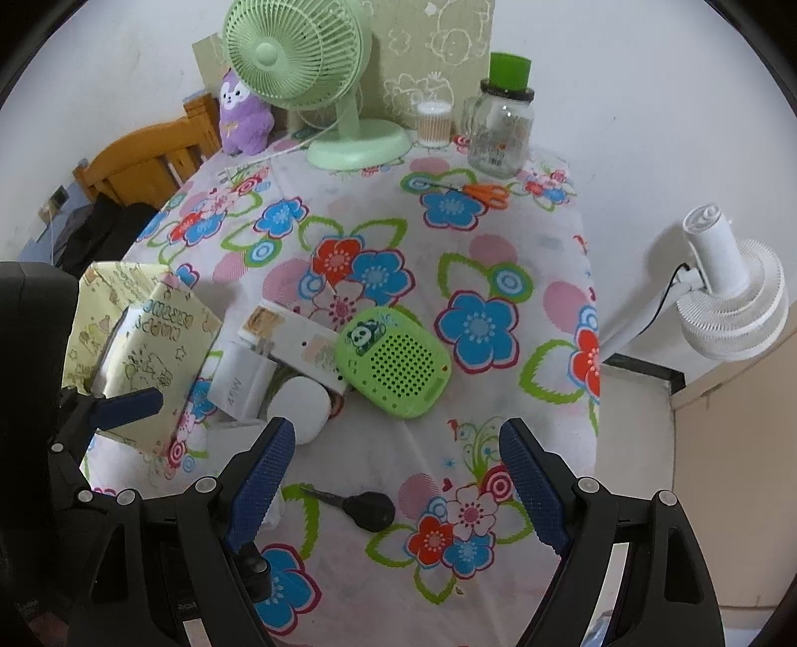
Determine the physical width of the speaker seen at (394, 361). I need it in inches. About 3.7 in
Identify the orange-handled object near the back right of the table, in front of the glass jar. A pair of scissors
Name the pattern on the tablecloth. Colorful flowers and leaves
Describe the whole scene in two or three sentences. A table covered with a flowery cloth holds assorted household items, including a green fan, a glass jar, scissors, a green speaker-like device and some white electrical items. A purple plush toy sits at the back, and a white fan stands to the right of the table. Dark gripper fingers reach in from the bottom of the view.
